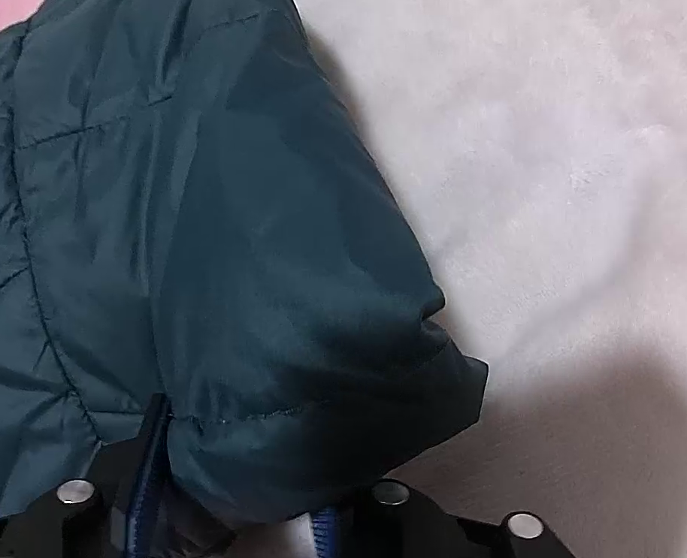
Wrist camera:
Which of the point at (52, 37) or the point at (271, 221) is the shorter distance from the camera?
point at (271, 221)
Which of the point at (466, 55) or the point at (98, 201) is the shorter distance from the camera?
point at (98, 201)
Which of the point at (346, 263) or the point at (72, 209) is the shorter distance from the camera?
point at (346, 263)
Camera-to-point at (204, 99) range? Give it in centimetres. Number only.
11.0
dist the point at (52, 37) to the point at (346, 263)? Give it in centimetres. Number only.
17.3
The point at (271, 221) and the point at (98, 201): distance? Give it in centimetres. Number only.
6.9
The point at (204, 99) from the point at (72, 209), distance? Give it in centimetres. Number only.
5.5
